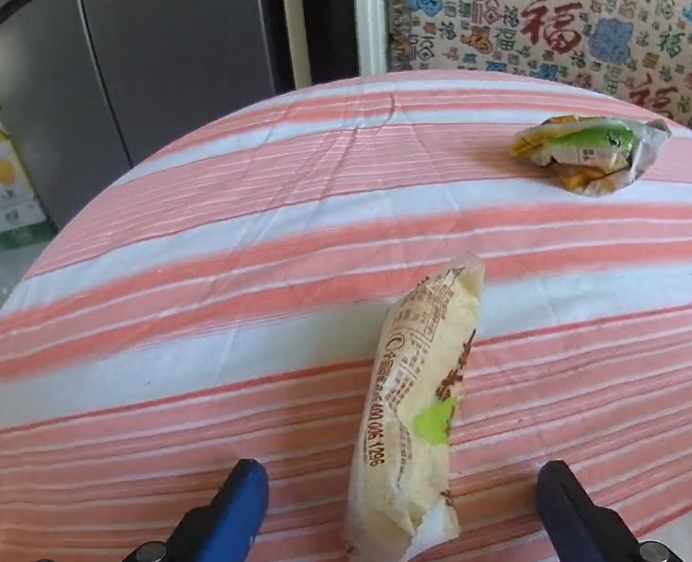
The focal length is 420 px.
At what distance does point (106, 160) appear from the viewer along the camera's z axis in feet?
3.446

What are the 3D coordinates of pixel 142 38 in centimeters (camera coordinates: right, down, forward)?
(-51.0, -61.4, 83.0)

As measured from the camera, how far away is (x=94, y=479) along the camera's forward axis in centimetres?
12.1

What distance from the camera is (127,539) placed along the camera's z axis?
0.104m

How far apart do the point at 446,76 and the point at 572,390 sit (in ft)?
1.149

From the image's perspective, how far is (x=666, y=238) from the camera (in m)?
0.185

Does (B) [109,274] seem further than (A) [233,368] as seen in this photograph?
Yes

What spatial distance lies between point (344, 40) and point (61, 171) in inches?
36.68

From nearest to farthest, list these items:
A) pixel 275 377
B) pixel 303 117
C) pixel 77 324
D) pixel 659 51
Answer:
pixel 275 377, pixel 77 324, pixel 303 117, pixel 659 51

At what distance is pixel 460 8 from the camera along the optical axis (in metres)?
0.674

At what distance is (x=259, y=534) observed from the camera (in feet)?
0.343

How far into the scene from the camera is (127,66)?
883 mm

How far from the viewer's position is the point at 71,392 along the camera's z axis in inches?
5.89

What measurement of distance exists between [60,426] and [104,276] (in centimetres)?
8.9

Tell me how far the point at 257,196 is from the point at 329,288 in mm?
92

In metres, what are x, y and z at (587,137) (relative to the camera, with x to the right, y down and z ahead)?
(0.126, -0.084, 0.195)

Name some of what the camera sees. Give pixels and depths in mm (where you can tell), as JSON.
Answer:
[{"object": "striped desk", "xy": [679, 326], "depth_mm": 140}, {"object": "long cream wrapper", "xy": [414, 423]}]

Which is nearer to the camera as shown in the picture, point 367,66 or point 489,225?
point 489,225
